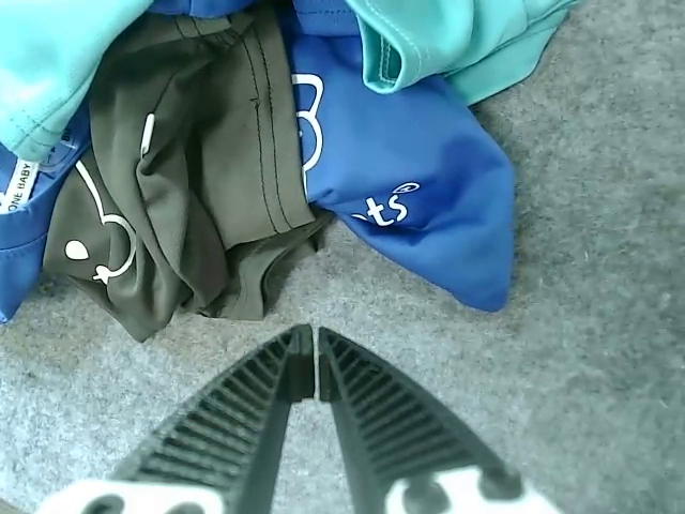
Q1. What is the depth value of the spot at pixel 340,270?
A1. 256mm.

Q2. Depth estimate for the spot at pixel 491,379, please.
A2. 240mm.

Q3. Taking the spot at pixel 181,40 as the closer one, how much farther is the spot at pixel 674,144?
A3. 38mm.

